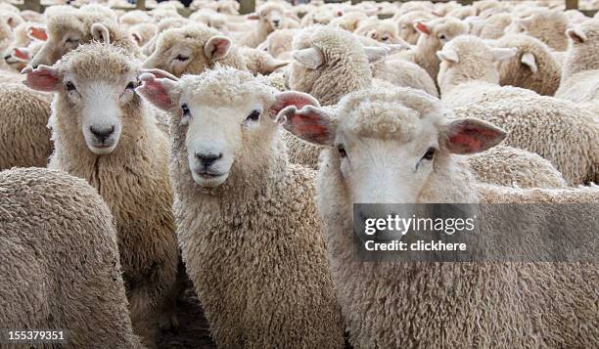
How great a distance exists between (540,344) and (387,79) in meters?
4.89

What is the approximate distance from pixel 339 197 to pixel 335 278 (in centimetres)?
34

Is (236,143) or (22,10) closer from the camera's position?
(236,143)

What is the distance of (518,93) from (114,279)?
3.13m

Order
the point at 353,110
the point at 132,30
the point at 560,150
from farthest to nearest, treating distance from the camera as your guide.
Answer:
the point at 132,30 → the point at 560,150 → the point at 353,110

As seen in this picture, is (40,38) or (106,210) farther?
(40,38)

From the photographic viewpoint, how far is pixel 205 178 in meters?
3.08

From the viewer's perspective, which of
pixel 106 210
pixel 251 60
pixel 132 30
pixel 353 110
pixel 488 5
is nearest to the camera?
pixel 353 110

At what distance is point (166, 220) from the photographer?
4.04m

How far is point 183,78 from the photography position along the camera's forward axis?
11.4ft

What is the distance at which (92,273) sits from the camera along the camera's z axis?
3072 millimetres

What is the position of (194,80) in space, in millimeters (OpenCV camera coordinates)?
(-438, -391, 3367)

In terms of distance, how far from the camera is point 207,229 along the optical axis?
333 cm

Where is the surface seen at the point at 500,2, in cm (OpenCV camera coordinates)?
(389, -333, 1563)

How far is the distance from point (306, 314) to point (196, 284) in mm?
509

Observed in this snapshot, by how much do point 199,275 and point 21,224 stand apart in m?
0.80

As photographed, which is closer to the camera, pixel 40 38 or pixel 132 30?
pixel 40 38

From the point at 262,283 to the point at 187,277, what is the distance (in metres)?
1.37

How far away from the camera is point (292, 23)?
11594mm

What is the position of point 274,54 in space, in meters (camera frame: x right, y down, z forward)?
(-0.27, -1.30, 8.70)

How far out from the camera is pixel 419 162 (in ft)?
8.64

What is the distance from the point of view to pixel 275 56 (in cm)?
864

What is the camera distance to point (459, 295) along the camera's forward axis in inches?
106
